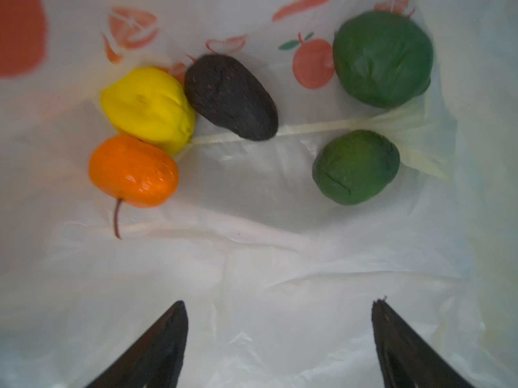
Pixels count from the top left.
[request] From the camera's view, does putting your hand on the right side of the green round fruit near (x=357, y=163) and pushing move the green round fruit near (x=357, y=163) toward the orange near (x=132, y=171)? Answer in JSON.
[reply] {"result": "yes"}
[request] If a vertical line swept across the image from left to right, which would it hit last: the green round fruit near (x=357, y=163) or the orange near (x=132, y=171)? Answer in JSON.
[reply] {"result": "the green round fruit"}
